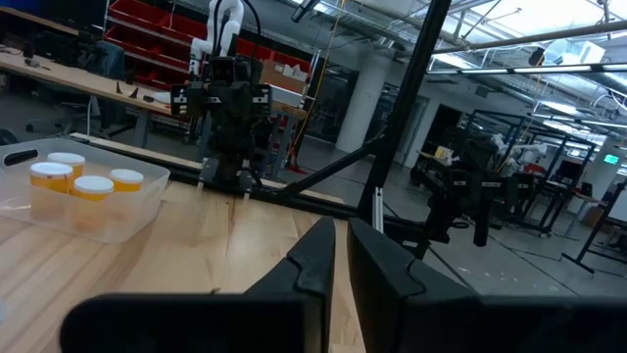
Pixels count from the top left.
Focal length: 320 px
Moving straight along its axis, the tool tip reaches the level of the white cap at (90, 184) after 29.9 cm.
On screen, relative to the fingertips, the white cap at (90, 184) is higher.
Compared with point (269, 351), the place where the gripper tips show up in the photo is higher.
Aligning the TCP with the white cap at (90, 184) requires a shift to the left.
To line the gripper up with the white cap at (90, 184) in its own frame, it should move 31.6 cm to the left and 9.6 cm down.
